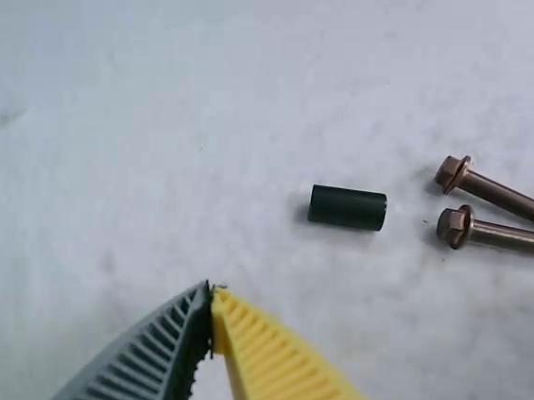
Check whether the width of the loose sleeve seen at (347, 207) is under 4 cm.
Yes
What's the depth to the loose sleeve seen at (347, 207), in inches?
About 7.3 in.
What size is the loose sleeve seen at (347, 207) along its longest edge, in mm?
About 32 mm, I think.
